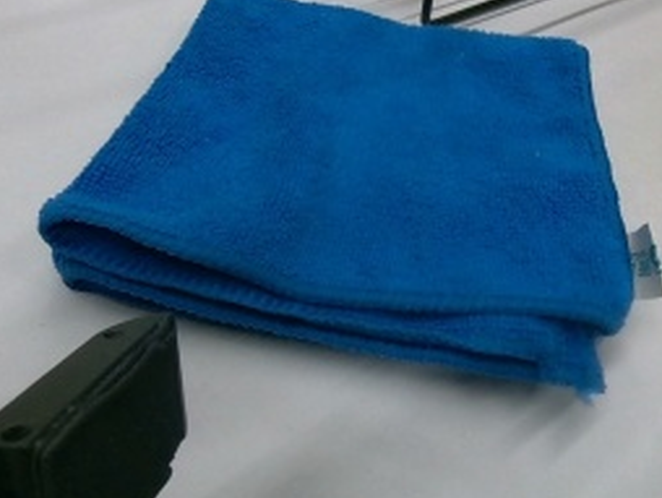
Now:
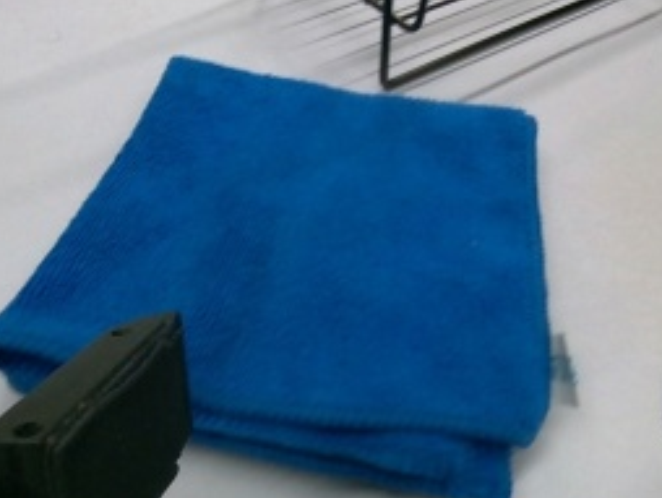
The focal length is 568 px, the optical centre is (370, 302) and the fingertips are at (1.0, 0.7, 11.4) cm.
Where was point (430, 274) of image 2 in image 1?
[497, 180]
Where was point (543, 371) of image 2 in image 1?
[625, 262]
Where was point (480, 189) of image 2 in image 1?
[536, 109]
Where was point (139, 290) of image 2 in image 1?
[200, 184]
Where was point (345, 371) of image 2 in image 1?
[421, 262]
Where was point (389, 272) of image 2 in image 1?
[454, 178]
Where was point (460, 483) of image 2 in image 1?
[551, 365]
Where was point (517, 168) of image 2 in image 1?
[572, 90]
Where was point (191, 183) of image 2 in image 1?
[245, 95]
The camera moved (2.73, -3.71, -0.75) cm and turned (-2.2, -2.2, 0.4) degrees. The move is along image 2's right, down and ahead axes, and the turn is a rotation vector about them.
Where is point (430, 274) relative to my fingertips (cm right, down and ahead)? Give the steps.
In image 1: (497, 180)
Lens distortion: small
Corrected for the turn = (497, 180) rotated by (2.2, 2.2, -0.4) degrees = (520, 155)
Disparity in y = 155 - 274 = -119 px
Pixels from centre = 155 - 302 = -147 px
Depth = (focal length * move down - pixels from centre * move ahead) / disparity = (568 * (-3.71) - (-147) * (-0.75)) / (-119) = (-2107.28 - 110.25) / (-119) = -2217.53 / (-119) = 18.6 cm
Right of the camera = (x - centre x) * depth / focal length = (430 - 370) * 18.6 / 568 = 2.0 cm
Down from the camera = (y - centre y) * depth / focal length = (274 - 302) * 18.6 / 568 = -0.9 cm
From the fingertips = (right, down, depth) - fingertips = (2.0, -0.9, 18.6) - (1.0, 0.7, 11.4) = (1.0, -1.6, 7.2) cm
Between the fingers? no
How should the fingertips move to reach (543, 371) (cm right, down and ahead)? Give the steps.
In image 1: (625, 262)
Lens distortion: small
Corrected for the turn = (625, 262) rotated by (2.2, 2.2, -0.4) degrees = (652, 237)
Disparity in y = 237 - 371 = -134 px
Pixels from centre = 237 - 302 = -65 px
Depth = (focal length * move down - pixels from centre * move ahead) / disparity = (568 * (-3.71) - (-65) * (-0.75)) / (-134) = (-2107.28 - 48.75) / (-134) = -2156.03 / (-134) = 16.1 cm
Right of the camera = (x - centre x) * depth / focal length = (543 - 370) * 16.1 / 568 = 4.9 cm
Down from the camera = (y - centre y) * depth / focal length = (371 - 302) * 16.1 / 568 = 2.0 cm
From the fingertips = (right, down, depth) - fingertips = (4.9, 2.0, 16.1) - (1.0, 0.7, 11.4) = (3.9, 1.3, 4.7) cm
Between the fingers? no
